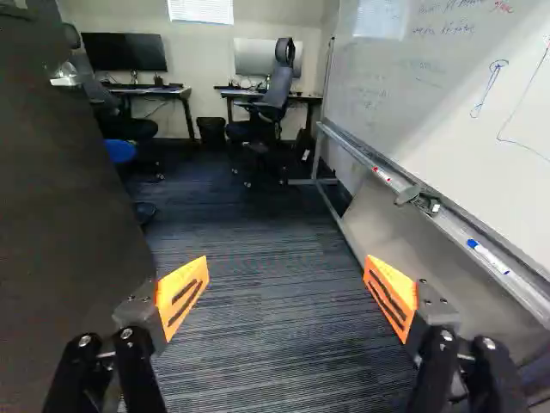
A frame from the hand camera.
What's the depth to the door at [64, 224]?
It's about 0.581 meters away.
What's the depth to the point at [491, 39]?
It's about 0.523 meters away.
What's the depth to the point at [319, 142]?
It's about 1.903 meters away.
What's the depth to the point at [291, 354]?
It's about 0.926 meters away.
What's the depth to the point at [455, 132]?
It's about 0.648 meters away.
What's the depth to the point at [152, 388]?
It's about 0.079 meters away.
